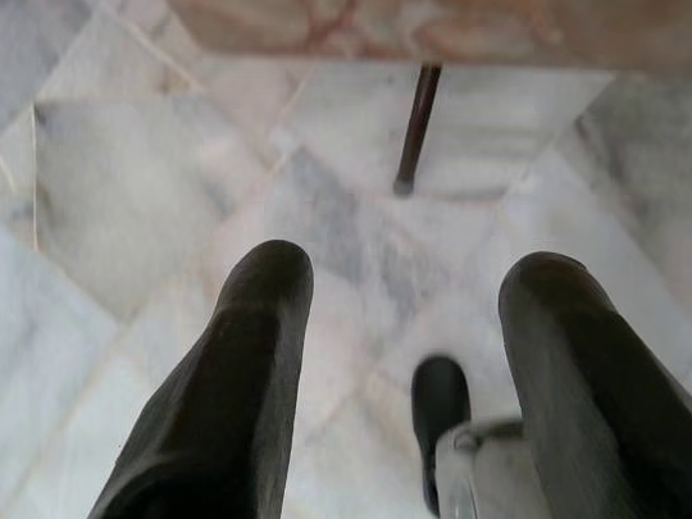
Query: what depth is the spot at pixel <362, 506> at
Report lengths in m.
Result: Depth: 0.645 meters.
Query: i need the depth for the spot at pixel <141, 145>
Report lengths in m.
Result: I'd say 0.742 meters.
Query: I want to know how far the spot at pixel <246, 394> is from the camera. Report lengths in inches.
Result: It's roughly 2.5 inches from the lens.
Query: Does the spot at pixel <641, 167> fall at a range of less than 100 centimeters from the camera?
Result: Yes.
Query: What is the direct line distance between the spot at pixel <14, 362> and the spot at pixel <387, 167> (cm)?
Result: Just about 56.4 centimeters.
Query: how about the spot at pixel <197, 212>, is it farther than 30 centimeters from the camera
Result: Yes.
